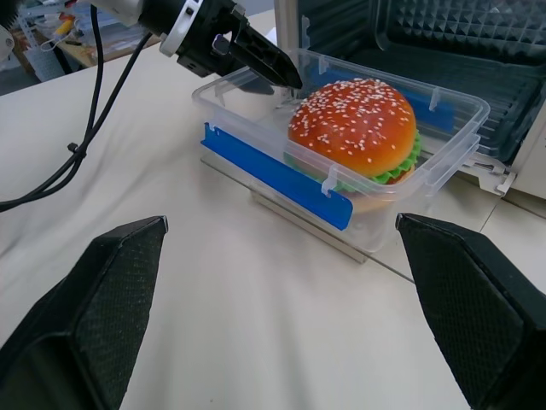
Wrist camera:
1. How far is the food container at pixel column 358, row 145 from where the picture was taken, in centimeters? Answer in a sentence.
The estimated depth of the food container at pixel column 358, row 145 from the camera is 22.2 cm.
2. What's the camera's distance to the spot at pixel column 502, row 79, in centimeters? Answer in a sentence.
Along the camera's viewing axis, the spot at pixel column 502, row 79 is 36.3 cm out.
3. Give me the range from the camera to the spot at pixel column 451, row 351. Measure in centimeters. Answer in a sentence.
The camera sees the spot at pixel column 451, row 351 at a depth of 7.5 cm.
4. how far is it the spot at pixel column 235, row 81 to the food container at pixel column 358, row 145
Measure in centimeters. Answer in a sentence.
The spot at pixel column 235, row 81 and the food container at pixel column 358, row 145 sit about 14.0 cm from each other.
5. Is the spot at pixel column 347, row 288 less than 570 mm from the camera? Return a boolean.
True
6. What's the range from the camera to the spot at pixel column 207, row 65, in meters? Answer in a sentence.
Looking through the camera, the spot at pixel column 207, row 65 is about 0.290 m away.
